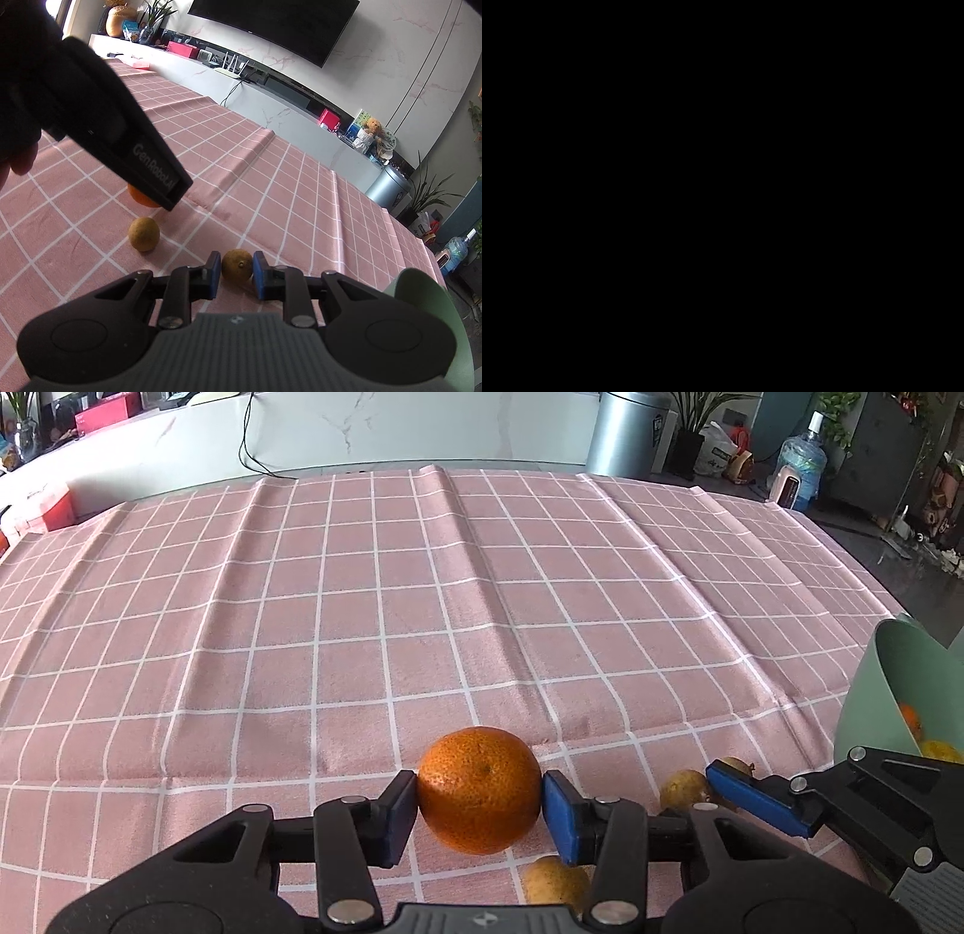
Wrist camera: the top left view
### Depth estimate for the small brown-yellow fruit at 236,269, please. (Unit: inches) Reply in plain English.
The distance between the camera and the small brown-yellow fruit at 236,269 comes out to 5.5 in.

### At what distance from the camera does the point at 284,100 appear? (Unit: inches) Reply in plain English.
From the viewpoint of this photo, the point at 284,100 is 62.7 in away.

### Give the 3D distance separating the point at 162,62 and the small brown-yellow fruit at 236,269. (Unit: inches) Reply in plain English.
The distance of the point at 162,62 from the small brown-yellow fruit at 236,269 is about 74.5 in.

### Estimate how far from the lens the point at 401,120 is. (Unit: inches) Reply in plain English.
Measured from the camera, the point at 401,120 is 54.4 in away.

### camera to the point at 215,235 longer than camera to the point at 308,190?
nope

